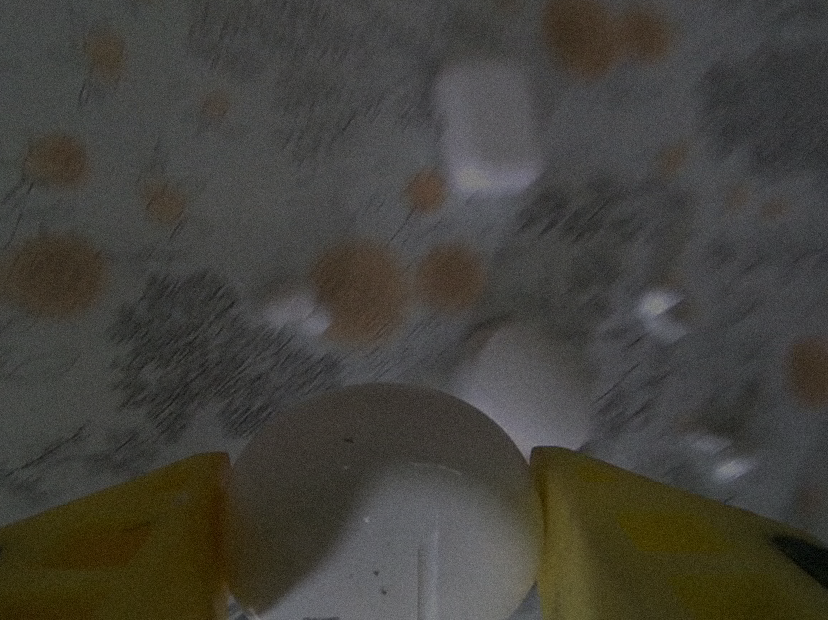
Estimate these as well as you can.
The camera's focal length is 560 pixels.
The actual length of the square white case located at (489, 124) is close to 57 mm.
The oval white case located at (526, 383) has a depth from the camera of 212 mm.
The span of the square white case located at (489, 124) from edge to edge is 40 mm.
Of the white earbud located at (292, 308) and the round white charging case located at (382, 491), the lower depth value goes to the round white charging case.
